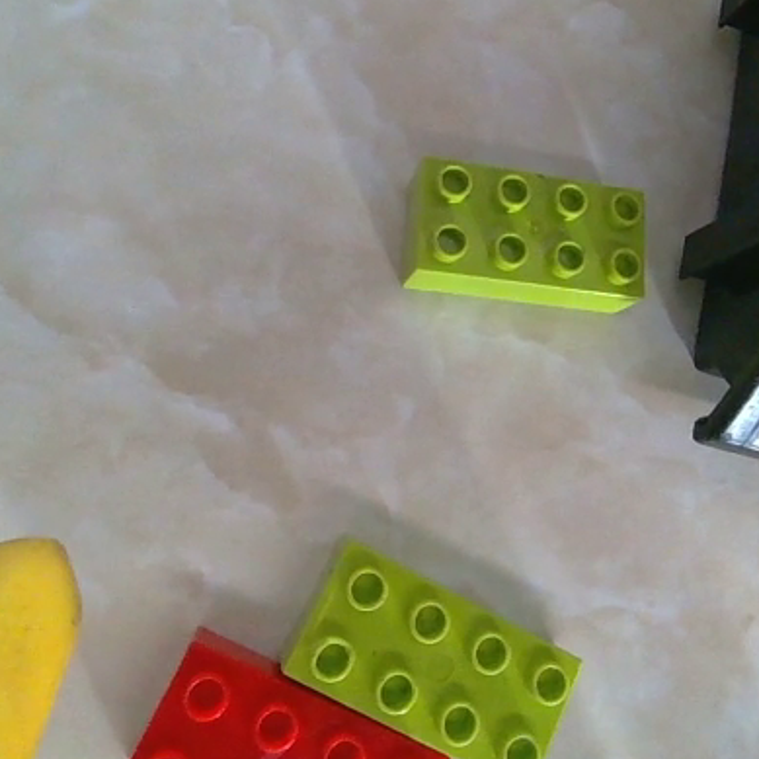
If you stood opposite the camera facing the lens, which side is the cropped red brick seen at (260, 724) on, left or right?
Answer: Right.
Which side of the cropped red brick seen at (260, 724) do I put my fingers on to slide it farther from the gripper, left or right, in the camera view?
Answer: Right.
